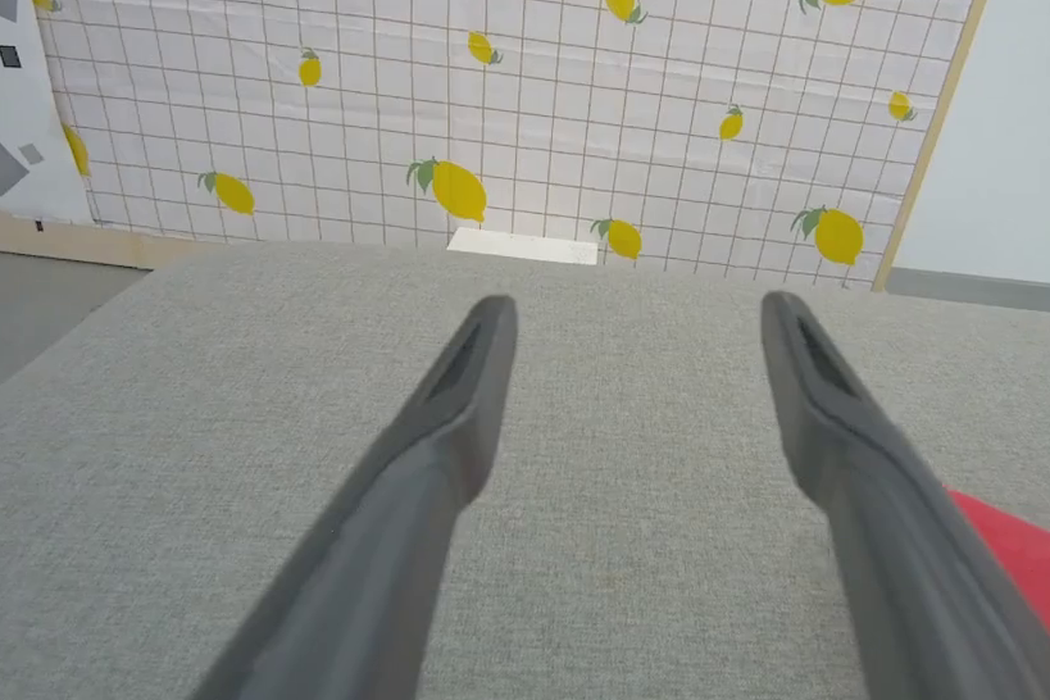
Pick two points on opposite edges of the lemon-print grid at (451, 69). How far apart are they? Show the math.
True span ~ 124.6 cm
Edges: (44, 25), (927, 121)
Span in pixels = sqrt((927 - 44)**2 + (121 - 25)**2) = 888 px
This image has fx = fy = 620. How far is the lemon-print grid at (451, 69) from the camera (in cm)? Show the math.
Depth = focal length * true span / span in pixels = 620 * 124.6 / 888 = 87.0 cm
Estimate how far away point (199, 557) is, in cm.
22.0
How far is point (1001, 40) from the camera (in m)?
0.991
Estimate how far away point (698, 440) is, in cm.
29.2
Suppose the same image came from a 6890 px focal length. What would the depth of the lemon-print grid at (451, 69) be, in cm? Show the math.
Depth = focal length * true span / span in pixels = 6890 * 124.6 / 888 = 966.8 cm
